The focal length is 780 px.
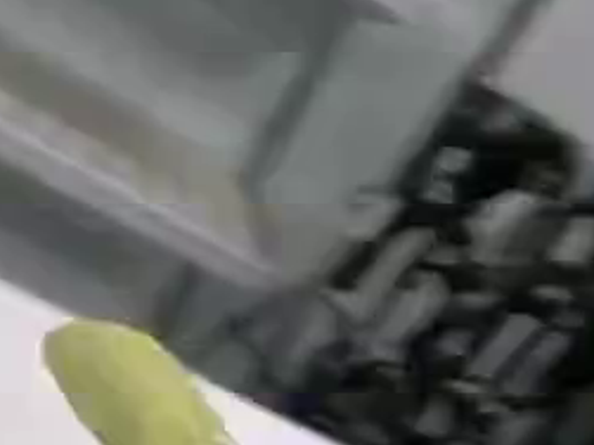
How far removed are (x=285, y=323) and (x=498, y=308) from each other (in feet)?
1.50

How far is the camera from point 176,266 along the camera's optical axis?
133.4 cm

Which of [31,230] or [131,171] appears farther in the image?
[31,230]

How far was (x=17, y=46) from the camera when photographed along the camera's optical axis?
1.19m

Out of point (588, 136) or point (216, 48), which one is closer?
point (216, 48)

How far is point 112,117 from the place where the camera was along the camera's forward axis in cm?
118.0

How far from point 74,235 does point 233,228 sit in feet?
1.17

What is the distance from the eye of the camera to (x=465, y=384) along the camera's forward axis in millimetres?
1304

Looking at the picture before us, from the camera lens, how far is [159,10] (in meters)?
1.24

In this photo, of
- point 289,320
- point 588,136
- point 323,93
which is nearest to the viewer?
point 289,320

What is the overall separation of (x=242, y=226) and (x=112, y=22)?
39.8 cm

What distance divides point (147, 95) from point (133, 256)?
268 mm

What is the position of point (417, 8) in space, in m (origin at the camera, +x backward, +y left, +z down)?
(-0.951, -0.127, -0.236)

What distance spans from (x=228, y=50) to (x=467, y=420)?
0.72m

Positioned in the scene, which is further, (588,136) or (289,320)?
(588,136)

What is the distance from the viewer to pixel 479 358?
1.31 meters

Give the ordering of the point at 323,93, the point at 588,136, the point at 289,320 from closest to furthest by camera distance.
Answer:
the point at 289,320
the point at 323,93
the point at 588,136

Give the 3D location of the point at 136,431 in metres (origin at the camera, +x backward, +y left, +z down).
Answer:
(-0.209, 0.044, 0.058)

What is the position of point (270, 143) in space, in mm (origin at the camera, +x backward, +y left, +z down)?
(-1280, 47, -124)

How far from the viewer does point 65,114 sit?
106.6cm

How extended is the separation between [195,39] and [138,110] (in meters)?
0.14

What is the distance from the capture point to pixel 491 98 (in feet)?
4.17

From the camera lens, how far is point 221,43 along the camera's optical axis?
1276 mm
